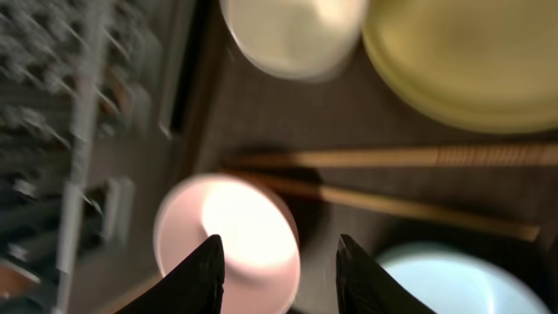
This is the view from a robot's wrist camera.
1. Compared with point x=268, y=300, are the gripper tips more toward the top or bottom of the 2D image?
top
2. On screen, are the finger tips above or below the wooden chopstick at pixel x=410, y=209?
below
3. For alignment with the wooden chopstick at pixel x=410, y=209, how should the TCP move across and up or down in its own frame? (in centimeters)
10.1 centimeters to the right, 5.6 centimeters down
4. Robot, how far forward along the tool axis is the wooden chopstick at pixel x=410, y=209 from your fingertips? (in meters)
0.108 meters
